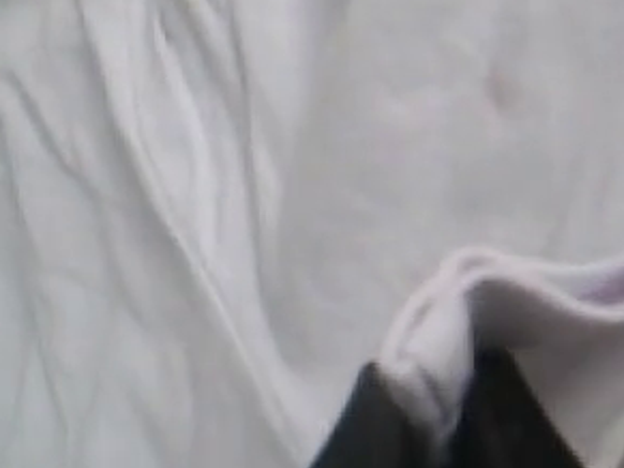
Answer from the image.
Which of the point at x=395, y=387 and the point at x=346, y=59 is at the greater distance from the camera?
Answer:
The point at x=346, y=59.
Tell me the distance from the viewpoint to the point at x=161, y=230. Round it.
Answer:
23 cm.
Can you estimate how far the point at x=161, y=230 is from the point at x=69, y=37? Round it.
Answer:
Roughly 6 cm.
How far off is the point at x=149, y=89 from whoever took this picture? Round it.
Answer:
Close to 23 cm.
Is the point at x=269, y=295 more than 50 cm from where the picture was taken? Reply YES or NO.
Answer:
NO
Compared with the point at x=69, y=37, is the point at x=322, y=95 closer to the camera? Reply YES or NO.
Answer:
YES
